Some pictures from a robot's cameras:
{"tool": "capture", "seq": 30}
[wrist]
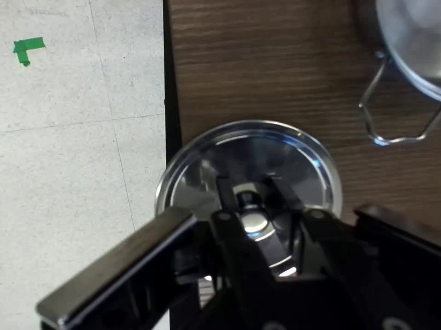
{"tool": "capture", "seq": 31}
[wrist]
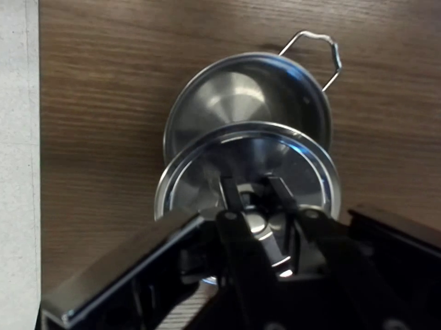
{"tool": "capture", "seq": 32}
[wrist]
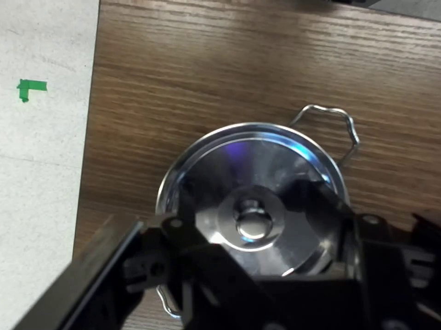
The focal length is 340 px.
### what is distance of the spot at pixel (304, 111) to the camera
0.202 meters

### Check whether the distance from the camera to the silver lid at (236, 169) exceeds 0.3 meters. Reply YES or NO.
NO

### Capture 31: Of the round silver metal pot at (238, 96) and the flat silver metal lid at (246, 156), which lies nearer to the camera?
the flat silver metal lid

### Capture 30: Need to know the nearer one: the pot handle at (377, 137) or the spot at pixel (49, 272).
the pot handle at (377, 137)

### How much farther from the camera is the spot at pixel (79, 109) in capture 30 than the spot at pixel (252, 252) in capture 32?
0.676 meters

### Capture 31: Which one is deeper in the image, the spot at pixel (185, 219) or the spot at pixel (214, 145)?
the spot at pixel (214, 145)

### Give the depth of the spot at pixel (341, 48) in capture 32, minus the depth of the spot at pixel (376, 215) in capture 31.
0.068 meters

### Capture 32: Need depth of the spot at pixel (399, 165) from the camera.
0.211 meters

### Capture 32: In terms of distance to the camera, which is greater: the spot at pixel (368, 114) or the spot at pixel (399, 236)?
the spot at pixel (368, 114)

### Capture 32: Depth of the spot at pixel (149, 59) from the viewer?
0.193 meters

